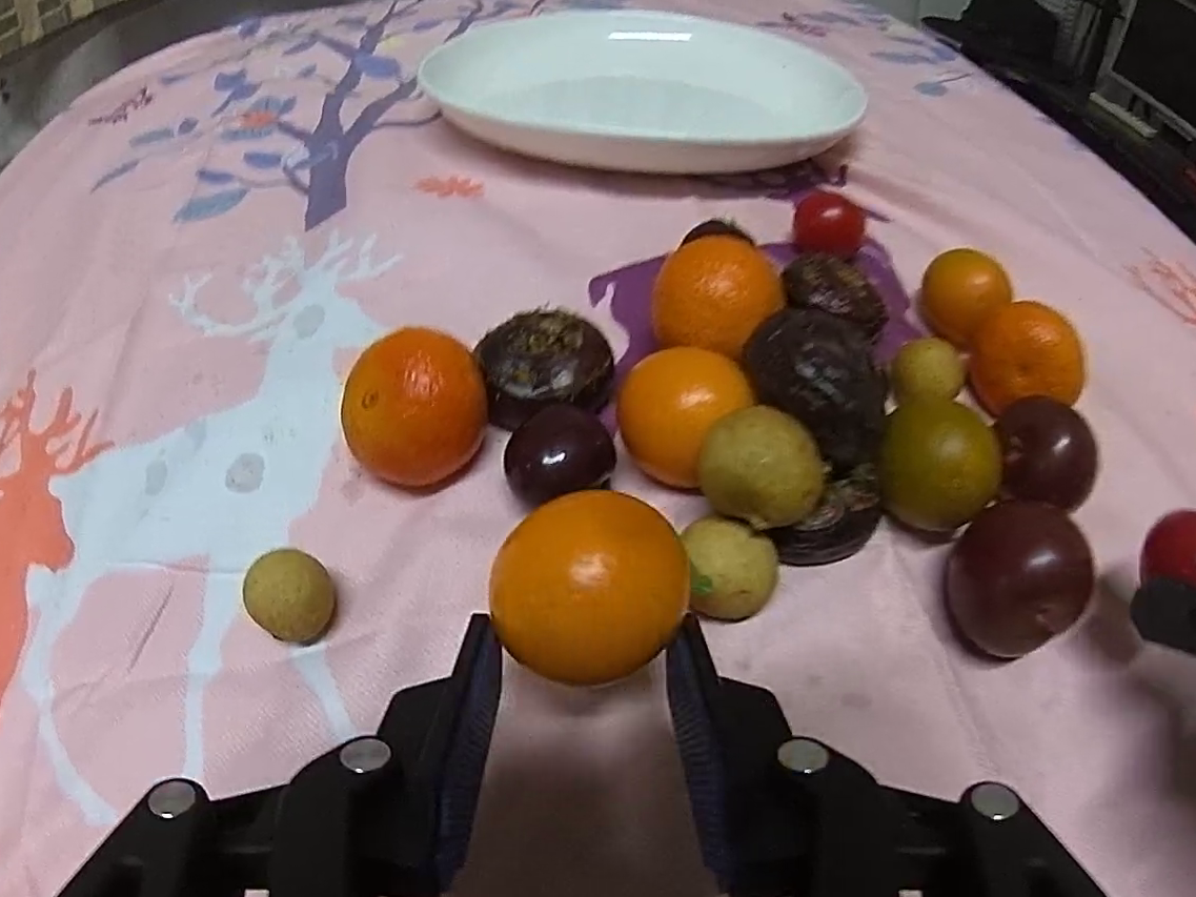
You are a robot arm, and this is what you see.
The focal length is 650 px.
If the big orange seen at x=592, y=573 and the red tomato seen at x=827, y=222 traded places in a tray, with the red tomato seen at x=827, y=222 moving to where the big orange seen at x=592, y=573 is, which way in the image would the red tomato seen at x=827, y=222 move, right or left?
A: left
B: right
A

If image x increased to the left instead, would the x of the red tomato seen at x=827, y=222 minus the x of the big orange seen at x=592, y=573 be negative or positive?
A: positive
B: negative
B

